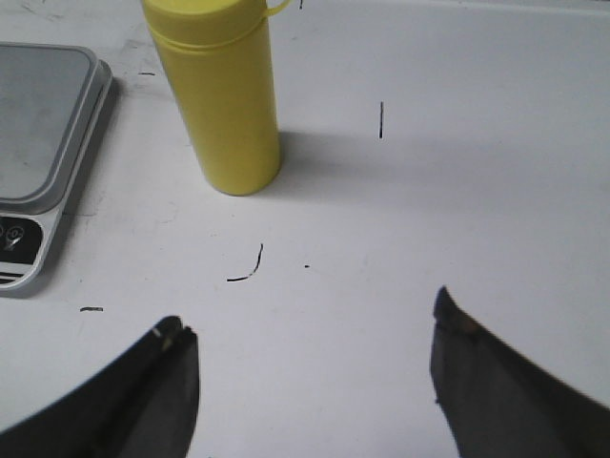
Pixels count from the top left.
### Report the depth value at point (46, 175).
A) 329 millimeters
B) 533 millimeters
A

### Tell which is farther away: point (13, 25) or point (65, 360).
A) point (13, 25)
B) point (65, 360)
A

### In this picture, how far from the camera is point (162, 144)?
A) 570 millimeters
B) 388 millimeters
B

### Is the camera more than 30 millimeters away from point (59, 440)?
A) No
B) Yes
B

